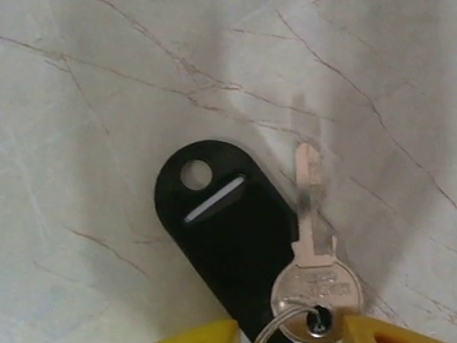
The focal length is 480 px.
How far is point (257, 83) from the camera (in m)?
0.101
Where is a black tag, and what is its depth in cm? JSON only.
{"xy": [232, 226], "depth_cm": 9.5}
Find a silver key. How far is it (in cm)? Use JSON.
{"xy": [316, 278], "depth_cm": 9.5}
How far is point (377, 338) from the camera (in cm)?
8.1
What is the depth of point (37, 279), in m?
0.093
